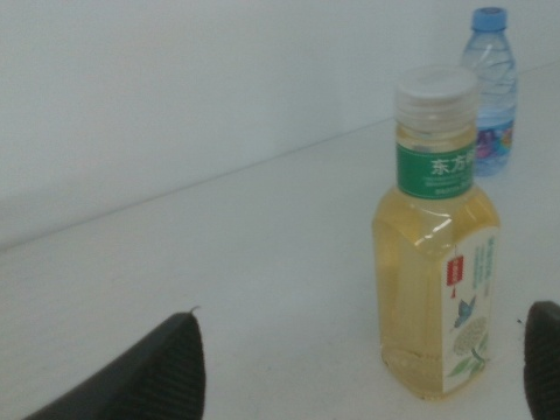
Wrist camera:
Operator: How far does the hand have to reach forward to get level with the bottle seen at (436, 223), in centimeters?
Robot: ~13.9 centimeters
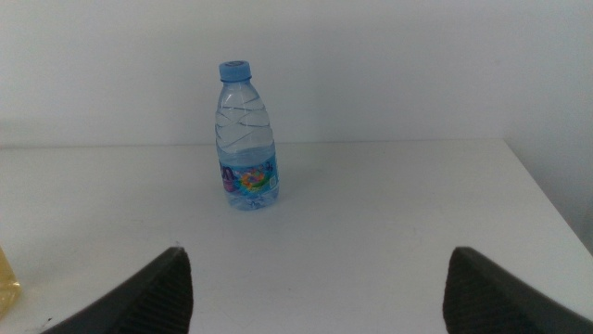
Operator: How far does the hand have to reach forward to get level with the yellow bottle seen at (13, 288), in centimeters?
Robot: ~21.4 centimeters
